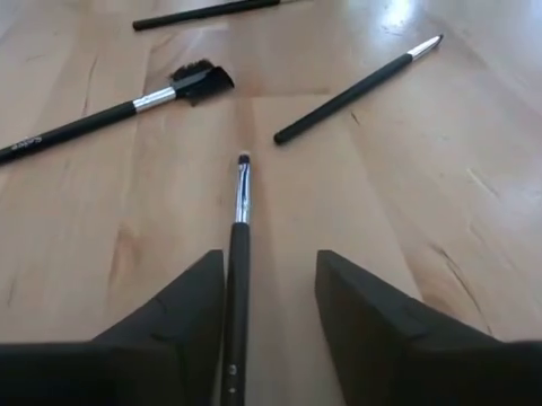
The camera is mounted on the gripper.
Question: Estimate depth: the point at [386, 139].
Answer: 13.7 centimetres.

Question: depth from camera for the point at [347, 61]
Answer: 16.9 centimetres.

Question: camera to the point at [277, 193] distance pls
Answer: 11.8 centimetres.

Question: Which is closer: the point at [239, 200], the point at [521, 104]?
Answer: The point at [239, 200].

Question: Find the distance between the point at [491, 197] and the camera.
Answer: 12.8 centimetres.

Question: For this image, determine the depth of the point at [340, 188].
Answer: 12.1 centimetres.

